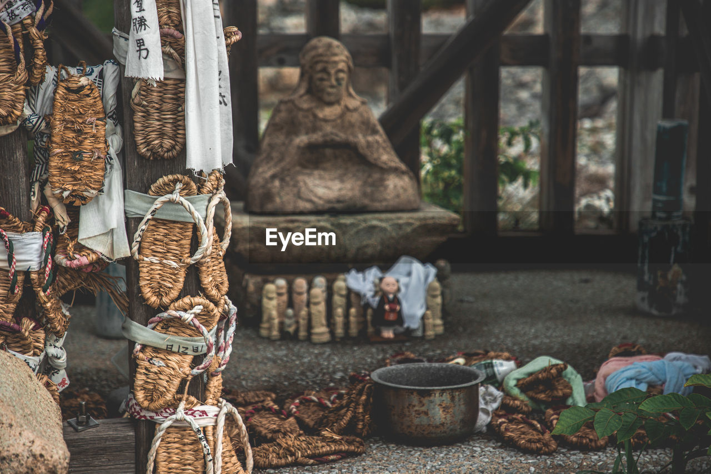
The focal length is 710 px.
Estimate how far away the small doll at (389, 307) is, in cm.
422.7
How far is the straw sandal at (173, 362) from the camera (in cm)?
216.4
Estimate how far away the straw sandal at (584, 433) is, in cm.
268.4
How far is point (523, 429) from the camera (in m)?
2.768
